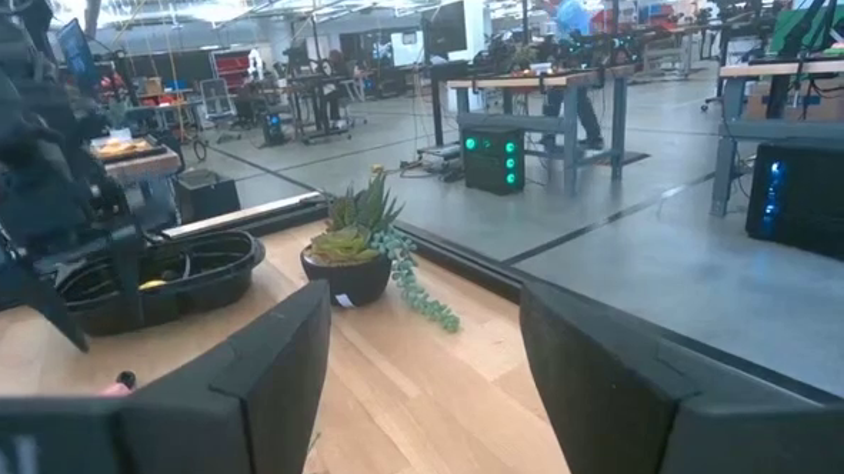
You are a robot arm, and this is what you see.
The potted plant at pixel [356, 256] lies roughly three hundred seventy-six millimetres from the fingertips.
